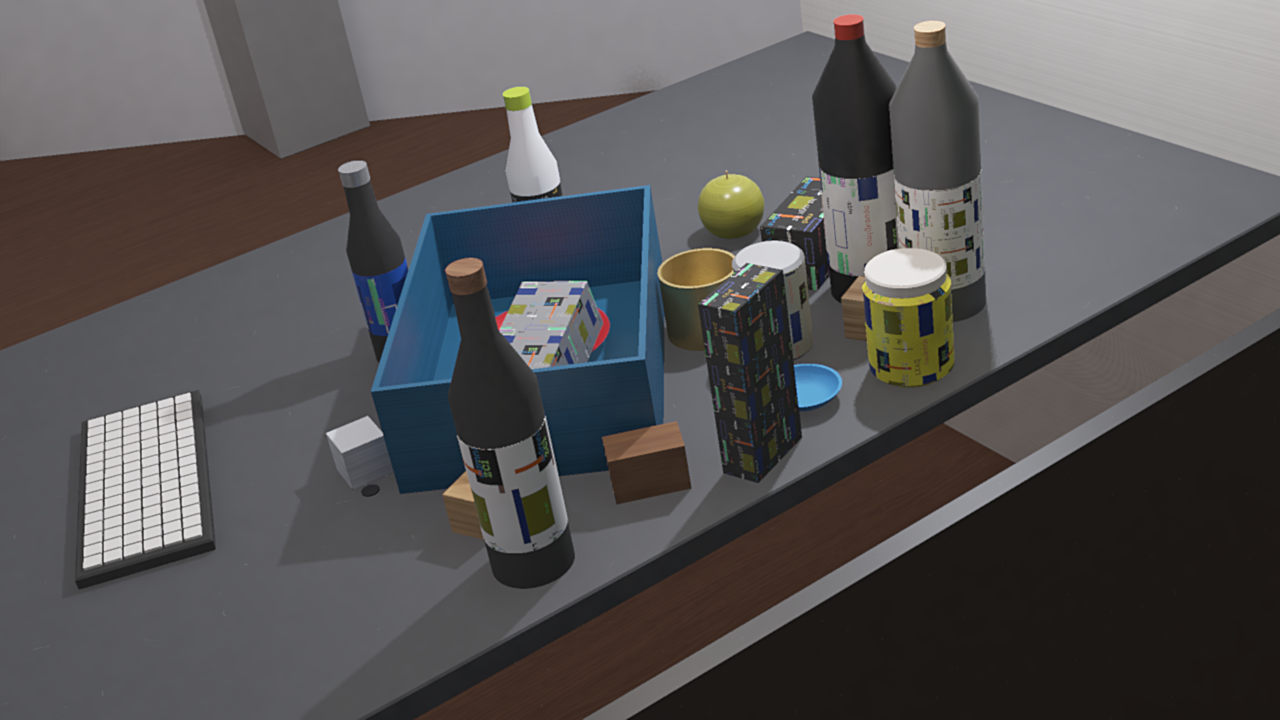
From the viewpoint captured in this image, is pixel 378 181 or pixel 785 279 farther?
pixel 378 181

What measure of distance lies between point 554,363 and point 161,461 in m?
0.425

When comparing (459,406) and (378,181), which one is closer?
(459,406)

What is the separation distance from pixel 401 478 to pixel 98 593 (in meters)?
0.299

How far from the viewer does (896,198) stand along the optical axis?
1593 mm

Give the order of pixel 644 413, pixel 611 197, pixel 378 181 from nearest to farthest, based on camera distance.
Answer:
pixel 644 413, pixel 611 197, pixel 378 181

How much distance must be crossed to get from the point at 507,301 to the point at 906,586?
78.7 centimetres

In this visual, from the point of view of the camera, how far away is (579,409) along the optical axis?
1.448m

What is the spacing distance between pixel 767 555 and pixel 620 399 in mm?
956

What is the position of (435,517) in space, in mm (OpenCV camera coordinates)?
(-194, 150, 1462)

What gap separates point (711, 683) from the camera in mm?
1060

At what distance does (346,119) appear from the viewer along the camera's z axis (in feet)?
13.398

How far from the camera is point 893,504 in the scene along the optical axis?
94.37 inches

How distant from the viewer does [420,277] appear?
5.489ft

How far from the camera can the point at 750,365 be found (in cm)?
137.4

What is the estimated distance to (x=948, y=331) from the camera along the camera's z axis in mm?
1509

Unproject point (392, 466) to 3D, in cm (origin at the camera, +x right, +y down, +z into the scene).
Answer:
(-23.9, 10.3, 148.6)
